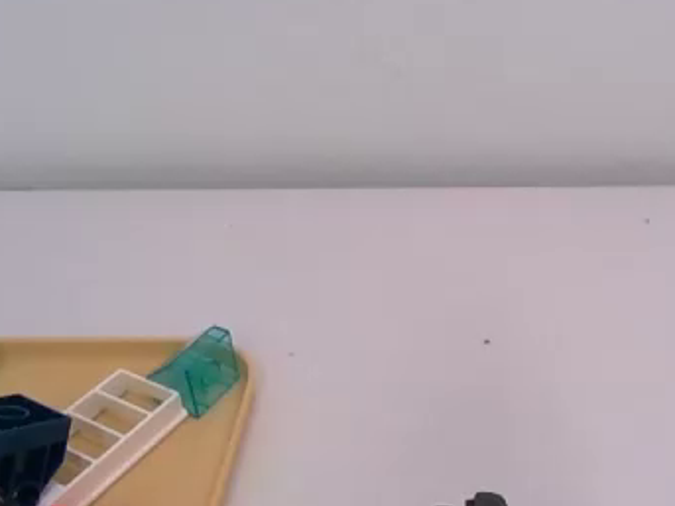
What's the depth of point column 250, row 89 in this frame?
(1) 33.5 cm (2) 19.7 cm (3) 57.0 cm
(3)
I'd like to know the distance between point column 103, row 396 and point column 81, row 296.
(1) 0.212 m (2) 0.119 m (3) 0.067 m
(2)
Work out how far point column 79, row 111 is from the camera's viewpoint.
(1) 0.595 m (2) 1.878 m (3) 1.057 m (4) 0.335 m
(1)
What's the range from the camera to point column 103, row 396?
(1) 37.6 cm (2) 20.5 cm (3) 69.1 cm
(1)
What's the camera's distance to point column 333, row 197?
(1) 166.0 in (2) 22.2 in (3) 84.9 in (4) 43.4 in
(2)
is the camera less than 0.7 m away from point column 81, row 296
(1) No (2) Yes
(2)
